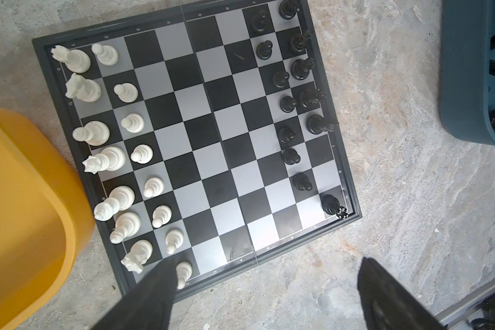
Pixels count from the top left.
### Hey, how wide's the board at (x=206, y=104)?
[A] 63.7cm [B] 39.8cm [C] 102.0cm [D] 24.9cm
D

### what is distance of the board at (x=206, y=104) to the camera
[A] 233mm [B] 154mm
A

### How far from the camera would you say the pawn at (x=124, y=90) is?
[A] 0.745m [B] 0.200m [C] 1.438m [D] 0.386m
B

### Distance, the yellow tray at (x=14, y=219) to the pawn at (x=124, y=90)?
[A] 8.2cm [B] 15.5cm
B

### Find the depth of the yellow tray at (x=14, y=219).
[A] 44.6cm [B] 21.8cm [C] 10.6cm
B

